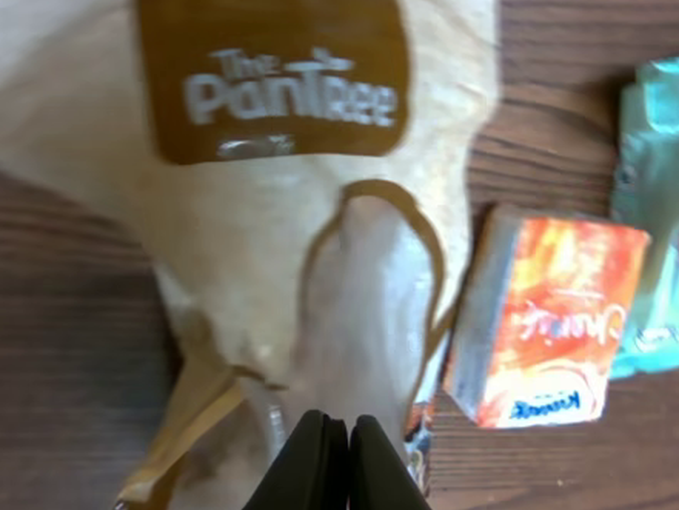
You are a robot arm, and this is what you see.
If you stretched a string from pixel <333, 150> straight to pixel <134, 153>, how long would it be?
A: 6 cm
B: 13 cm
A
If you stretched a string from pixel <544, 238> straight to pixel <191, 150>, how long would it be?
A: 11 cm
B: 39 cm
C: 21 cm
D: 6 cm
A
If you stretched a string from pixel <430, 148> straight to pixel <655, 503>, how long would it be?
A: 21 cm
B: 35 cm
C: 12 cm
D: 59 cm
A
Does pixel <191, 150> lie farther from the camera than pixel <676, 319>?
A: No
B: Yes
A
